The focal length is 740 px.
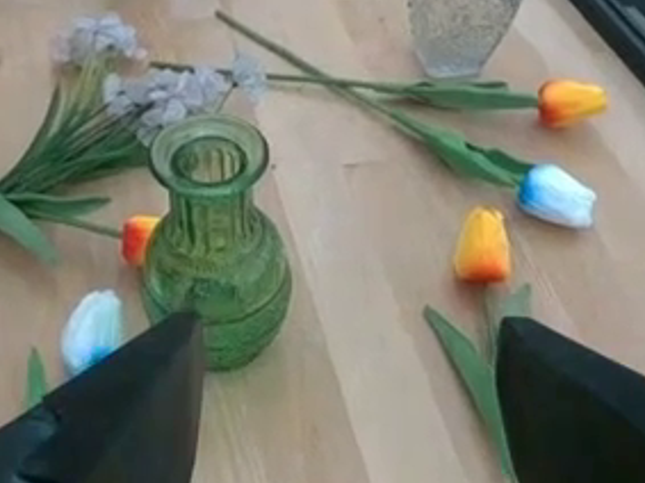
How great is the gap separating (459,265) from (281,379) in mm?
121

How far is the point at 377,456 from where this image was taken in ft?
1.182

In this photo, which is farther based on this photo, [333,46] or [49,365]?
[333,46]

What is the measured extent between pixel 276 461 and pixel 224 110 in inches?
10.24

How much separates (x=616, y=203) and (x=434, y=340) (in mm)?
170

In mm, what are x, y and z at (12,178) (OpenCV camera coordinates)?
(-186, -38, 430)

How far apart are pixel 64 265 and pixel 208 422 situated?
132 mm

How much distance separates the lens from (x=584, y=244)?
0.459 metres

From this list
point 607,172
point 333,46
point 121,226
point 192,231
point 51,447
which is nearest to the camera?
point 51,447

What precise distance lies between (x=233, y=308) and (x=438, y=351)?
0.404 ft

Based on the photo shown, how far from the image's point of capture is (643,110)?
1.803ft

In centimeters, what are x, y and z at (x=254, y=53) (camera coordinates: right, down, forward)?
(-5.3, -14.5, 56.1)

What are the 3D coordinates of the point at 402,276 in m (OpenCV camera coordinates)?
(0.046, 0.020, 0.433)

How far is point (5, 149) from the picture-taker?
0.478 meters

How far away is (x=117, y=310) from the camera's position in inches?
14.52

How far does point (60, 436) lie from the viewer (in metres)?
0.066

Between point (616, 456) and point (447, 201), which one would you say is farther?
point (447, 201)

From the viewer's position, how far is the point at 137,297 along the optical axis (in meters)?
0.409

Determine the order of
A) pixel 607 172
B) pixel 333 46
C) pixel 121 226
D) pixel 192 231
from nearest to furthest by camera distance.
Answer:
pixel 192 231, pixel 121 226, pixel 607 172, pixel 333 46

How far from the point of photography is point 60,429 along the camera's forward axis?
6.7 cm

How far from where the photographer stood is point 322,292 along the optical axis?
0.421 metres

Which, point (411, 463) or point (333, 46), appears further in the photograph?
point (333, 46)

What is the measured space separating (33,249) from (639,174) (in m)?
0.390
